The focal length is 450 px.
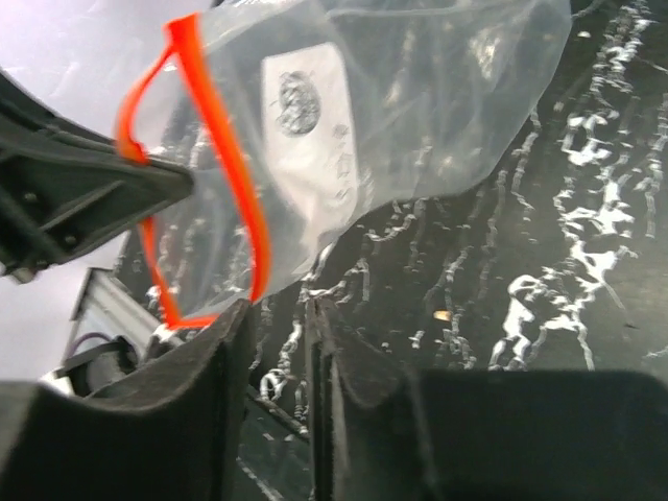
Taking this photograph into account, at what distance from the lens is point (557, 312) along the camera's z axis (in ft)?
1.130

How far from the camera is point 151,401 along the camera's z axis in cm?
6.3

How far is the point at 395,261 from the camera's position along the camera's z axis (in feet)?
1.401

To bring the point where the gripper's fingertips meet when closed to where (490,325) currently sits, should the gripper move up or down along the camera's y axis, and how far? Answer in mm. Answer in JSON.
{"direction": "down", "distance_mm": 41}

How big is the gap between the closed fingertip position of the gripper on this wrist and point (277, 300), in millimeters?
354

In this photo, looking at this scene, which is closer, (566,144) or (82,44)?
(566,144)

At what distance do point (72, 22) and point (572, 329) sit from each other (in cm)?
68.5

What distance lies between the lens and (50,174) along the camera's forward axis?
0.220 m

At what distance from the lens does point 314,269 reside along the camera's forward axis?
0.476 meters

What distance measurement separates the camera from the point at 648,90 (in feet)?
1.121

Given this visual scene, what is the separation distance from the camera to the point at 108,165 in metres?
0.220

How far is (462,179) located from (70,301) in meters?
0.647

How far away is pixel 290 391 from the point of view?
46.3cm

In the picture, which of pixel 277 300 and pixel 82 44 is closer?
pixel 277 300

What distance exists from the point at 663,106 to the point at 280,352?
1.270ft

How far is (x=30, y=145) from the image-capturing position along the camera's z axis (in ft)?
0.678

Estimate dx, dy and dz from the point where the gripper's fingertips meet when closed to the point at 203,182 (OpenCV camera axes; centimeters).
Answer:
(-5.2, -5.5, 9.2)

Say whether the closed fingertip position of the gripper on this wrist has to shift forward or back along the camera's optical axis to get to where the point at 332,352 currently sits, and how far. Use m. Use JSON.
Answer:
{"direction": "back", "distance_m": 0.053}

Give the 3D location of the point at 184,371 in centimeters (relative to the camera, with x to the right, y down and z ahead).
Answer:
(-2.8, 2.3, 8.3)

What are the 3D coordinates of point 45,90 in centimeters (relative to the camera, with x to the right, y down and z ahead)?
(-39.2, -21.8, 58.6)

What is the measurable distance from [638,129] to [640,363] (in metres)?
0.165

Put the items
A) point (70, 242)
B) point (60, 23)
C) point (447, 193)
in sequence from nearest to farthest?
point (70, 242), point (447, 193), point (60, 23)

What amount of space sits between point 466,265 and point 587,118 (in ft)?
0.474

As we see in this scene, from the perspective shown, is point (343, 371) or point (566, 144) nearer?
point (343, 371)

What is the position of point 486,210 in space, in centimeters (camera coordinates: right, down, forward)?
(12.7, -3.4, 38.9)

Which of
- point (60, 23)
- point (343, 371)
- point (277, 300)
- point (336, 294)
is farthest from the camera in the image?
point (60, 23)
